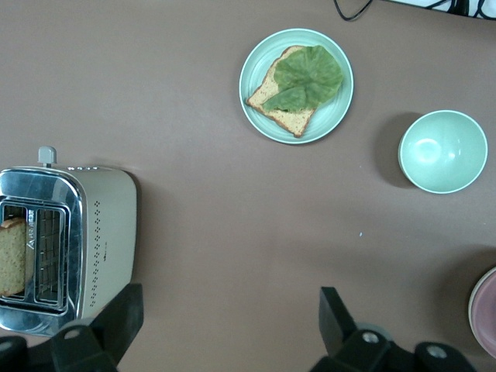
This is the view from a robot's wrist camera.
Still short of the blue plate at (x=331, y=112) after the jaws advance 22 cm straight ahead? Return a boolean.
true
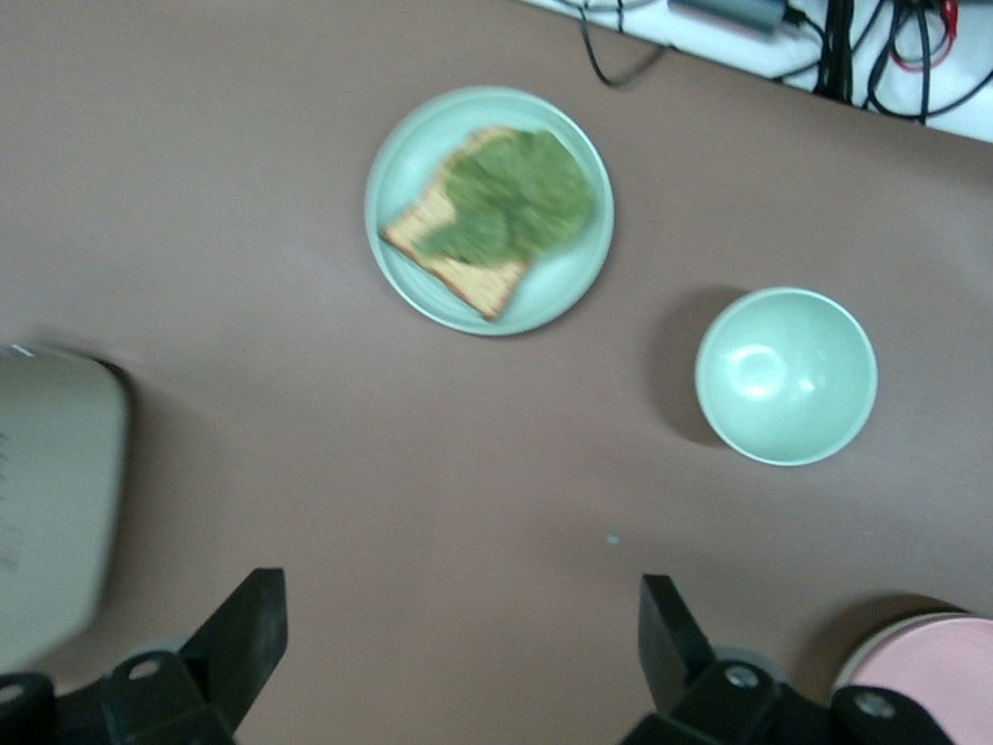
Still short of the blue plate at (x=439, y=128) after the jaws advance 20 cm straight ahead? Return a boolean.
true
